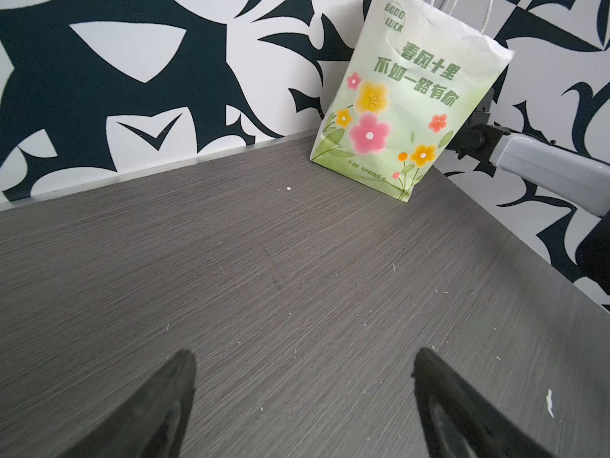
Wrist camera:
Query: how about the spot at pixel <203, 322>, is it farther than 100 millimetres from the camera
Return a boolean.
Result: true
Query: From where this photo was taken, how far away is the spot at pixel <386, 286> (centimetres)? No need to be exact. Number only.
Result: 38
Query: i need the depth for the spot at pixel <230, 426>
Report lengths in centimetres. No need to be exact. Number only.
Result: 24
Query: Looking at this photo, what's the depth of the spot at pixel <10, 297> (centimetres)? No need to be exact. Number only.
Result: 25
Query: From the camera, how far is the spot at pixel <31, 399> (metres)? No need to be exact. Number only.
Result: 0.21
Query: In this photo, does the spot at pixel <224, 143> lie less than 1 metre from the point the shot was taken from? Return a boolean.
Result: true
